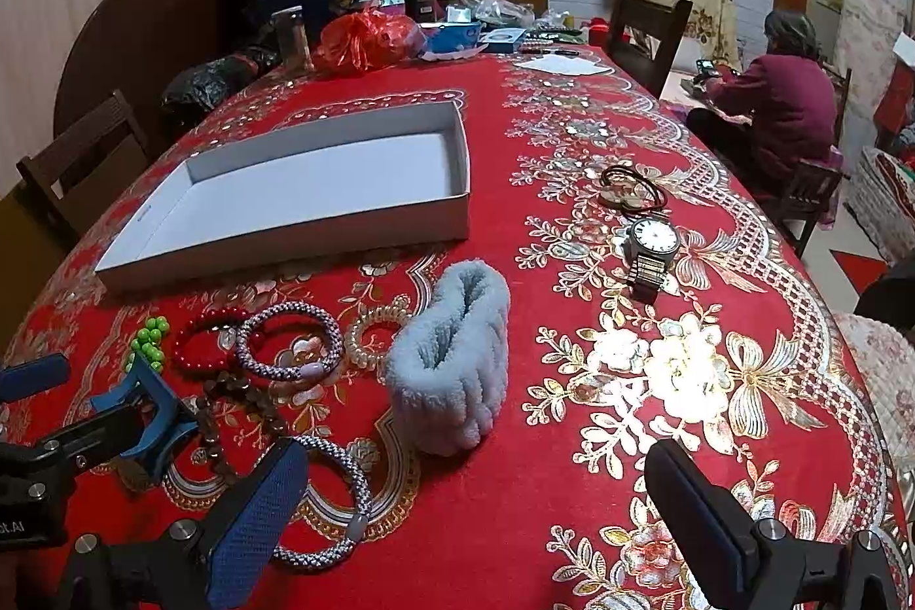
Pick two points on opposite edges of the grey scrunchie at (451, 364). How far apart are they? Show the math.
Real span ≈ 8.4 cm
Opposite edges: (443, 456), (449, 266)
Span in pixels = √((449 − 443)² + (456 − 266)²) = 190 px
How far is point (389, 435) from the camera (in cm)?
17.7
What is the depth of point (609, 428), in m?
0.172
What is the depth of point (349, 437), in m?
0.177
